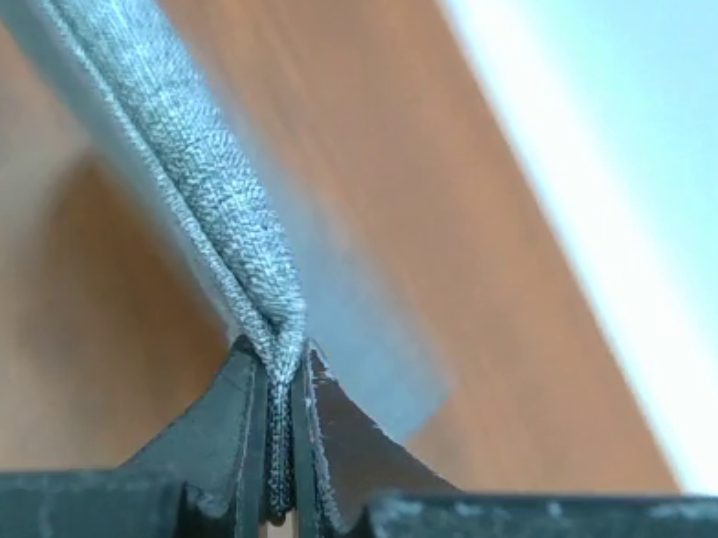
Camera-wise, point column 281, row 333 or point column 632, row 275, which is closer? Reply in plain English. Answer: Looks like point column 281, row 333.
Point column 561, row 471: more than 100 cm from the lens or not? Answer: no
Estimate depth: point column 425, row 30. Give it in centimetres. No need to be exact. Reply in plain English. Answer: The camera is 49 cm from point column 425, row 30.
Of point column 495, row 138 and point column 425, row 408, which sits deeper in the scene? Reply in plain English. Answer: Point column 495, row 138 is the farther one.
does point column 70, row 365 sit further than 48 cm away from the lens Answer: no
How long would a straight line from point column 281, row 333 to point column 632, row 275 be? Give it in centimetres. No need to be exact. Reply in plain English. Answer: It comes to 40 cm.
In the actual world, point column 425, row 30 is how far from point column 561, row 471? Give it in centimetres. No need to be exact. Reply in plain English. Answer: Straight line: 29 cm.
